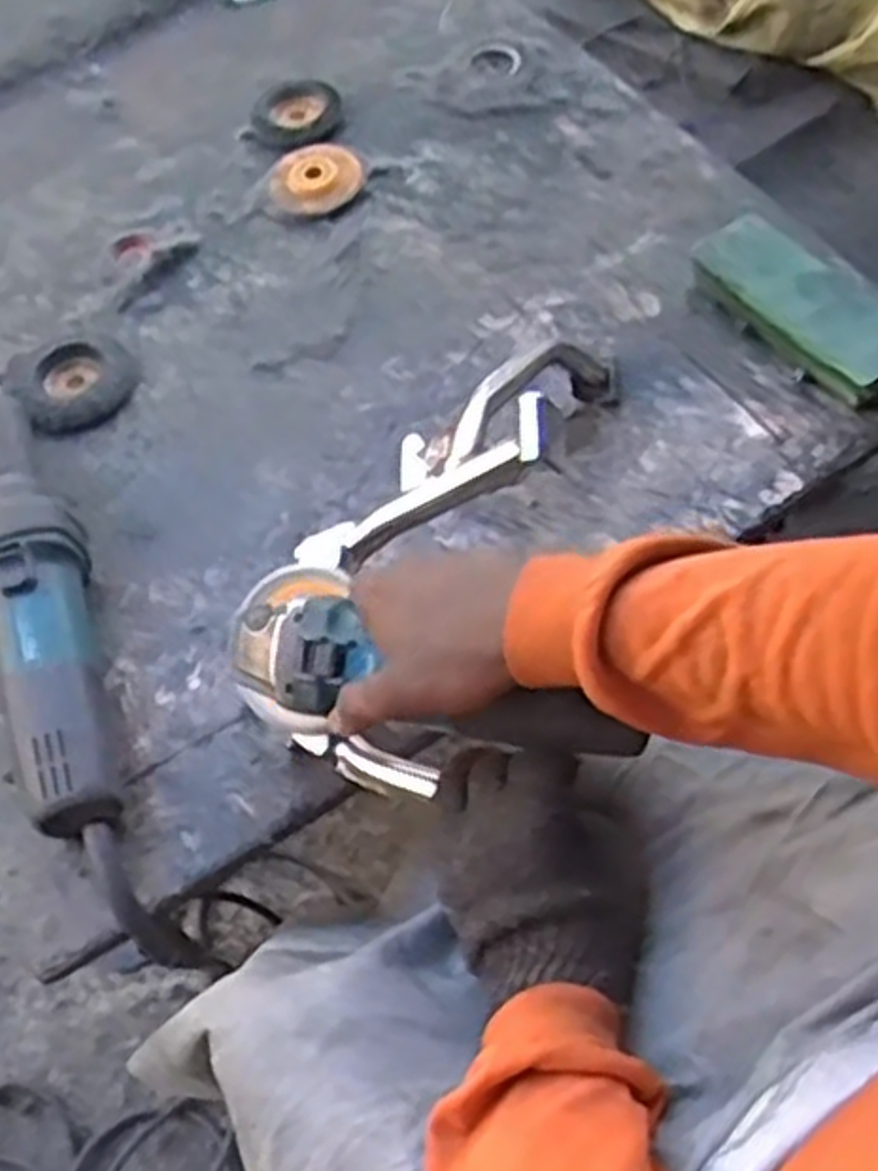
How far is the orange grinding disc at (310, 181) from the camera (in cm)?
101.8
